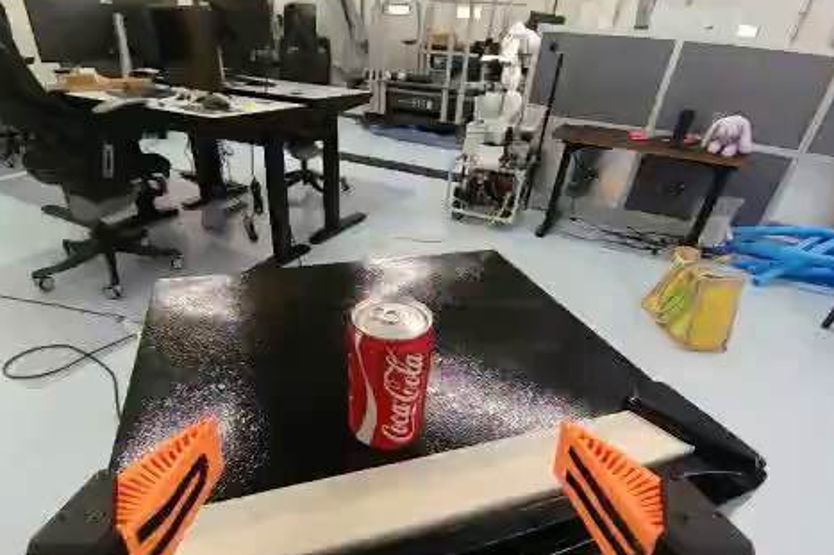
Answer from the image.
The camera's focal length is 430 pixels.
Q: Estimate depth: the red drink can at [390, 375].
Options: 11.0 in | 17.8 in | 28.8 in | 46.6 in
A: 11.0 in
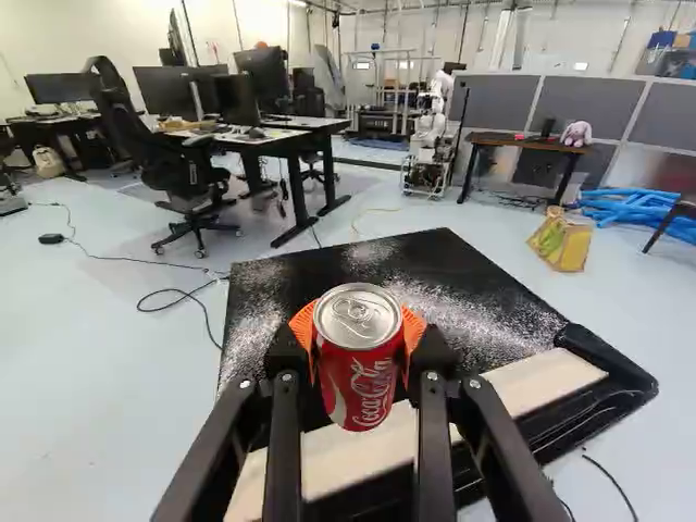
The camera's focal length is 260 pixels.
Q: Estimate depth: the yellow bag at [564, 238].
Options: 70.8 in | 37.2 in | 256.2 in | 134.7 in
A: 70.8 in
